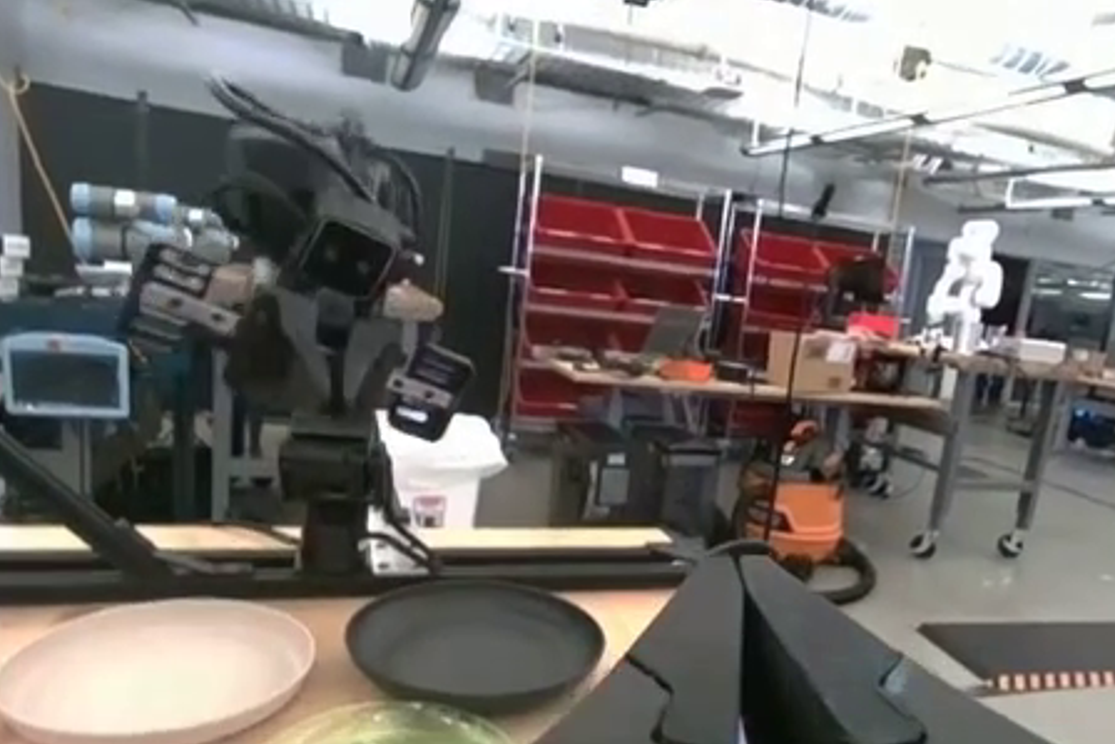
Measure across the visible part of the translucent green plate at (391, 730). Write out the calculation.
Real size ≈ 13.1 cm
Opposite edges: (287, 729), (501, 729)
Size in pixels = 501 - 287 = 214 px
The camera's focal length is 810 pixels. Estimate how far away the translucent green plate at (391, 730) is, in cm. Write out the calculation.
Depth = focal length × real size / size in pixels = 810 × 13.1 / 214 = 49.6 cm
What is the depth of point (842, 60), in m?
4.722
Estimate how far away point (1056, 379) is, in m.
3.864
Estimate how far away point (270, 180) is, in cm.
46.0
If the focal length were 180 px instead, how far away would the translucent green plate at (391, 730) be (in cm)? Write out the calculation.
Depth = focal length × real size / size in pixels = 180 × 13.1 / 214 = 11.0 cm
